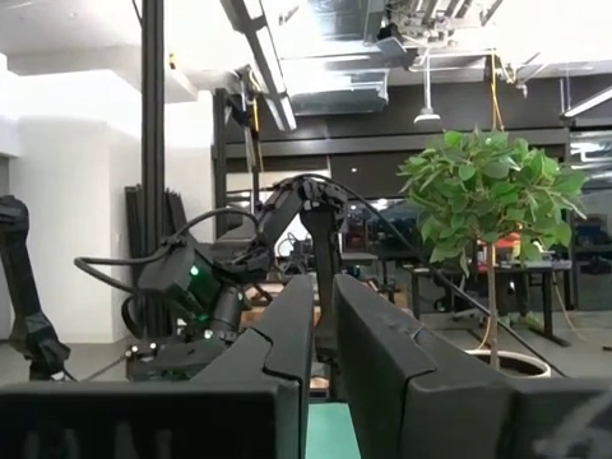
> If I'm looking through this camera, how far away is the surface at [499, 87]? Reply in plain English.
Approximately 4.78 m.
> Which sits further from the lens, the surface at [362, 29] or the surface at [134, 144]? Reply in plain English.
The farther one is the surface at [134, 144].
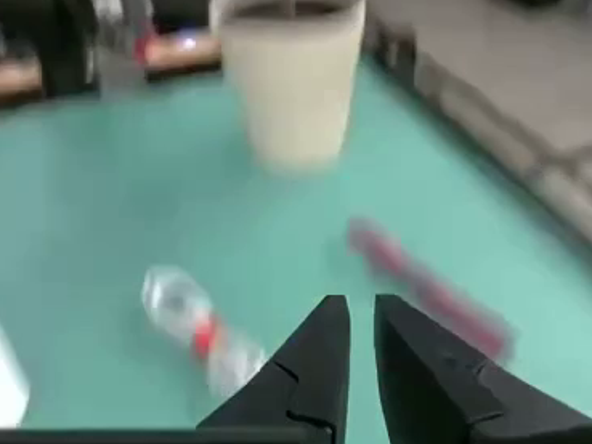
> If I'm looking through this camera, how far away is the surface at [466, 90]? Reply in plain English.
Approximately 2.34 m.
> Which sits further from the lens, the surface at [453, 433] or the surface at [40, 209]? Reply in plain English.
The farther one is the surface at [40, 209].
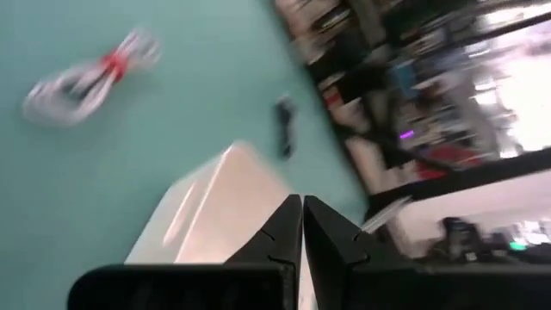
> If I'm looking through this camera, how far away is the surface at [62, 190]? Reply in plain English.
Approximately 0.21 m.
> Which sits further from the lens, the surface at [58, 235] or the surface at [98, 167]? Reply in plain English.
The farther one is the surface at [98, 167].
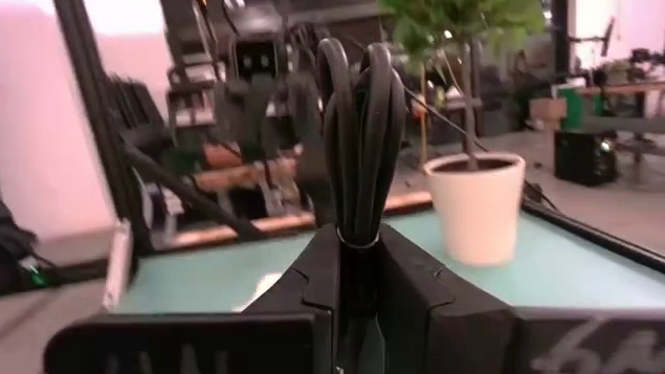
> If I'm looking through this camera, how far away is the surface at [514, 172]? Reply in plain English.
Approximately 0.44 m.
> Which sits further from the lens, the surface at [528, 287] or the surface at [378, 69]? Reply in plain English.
The farther one is the surface at [528, 287].
